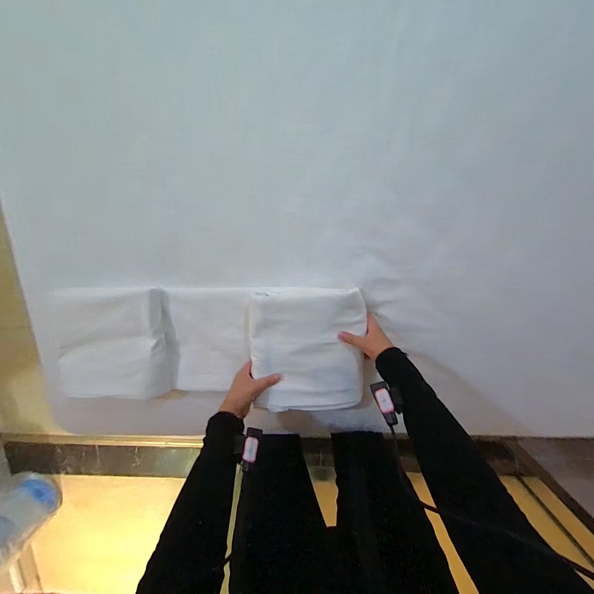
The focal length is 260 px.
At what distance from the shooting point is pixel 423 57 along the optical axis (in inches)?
19.28

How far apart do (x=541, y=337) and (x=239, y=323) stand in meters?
0.578

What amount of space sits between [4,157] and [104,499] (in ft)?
6.045

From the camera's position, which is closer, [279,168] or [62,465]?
[279,168]

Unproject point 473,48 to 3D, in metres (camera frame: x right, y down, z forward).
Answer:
(0.327, -0.461, 0.485)

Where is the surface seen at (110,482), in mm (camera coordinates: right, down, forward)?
(-1100, 1090, 1538)

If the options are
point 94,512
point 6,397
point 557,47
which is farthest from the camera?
point 94,512

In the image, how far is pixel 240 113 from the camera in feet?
1.744

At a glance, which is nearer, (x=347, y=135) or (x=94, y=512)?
(x=347, y=135)

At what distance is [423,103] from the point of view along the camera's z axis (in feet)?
1.673

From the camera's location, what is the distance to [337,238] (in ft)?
1.893

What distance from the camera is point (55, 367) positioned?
2.044 ft

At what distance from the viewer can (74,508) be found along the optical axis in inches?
57.07

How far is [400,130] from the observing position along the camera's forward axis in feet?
1.740

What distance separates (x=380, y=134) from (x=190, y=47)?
1.348 feet

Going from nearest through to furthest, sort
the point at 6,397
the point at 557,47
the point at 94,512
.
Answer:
the point at 557,47, the point at 6,397, the point at 94,512

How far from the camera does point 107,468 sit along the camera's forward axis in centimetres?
134.1

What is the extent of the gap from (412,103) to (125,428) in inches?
37.68

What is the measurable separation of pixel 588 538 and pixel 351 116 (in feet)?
2.226

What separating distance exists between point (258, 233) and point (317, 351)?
291 millimetres

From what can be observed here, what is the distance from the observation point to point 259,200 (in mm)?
578

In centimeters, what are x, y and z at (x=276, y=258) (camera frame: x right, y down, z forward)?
(-4.6, -8.6, 59.2)

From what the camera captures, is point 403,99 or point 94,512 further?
point 94,512
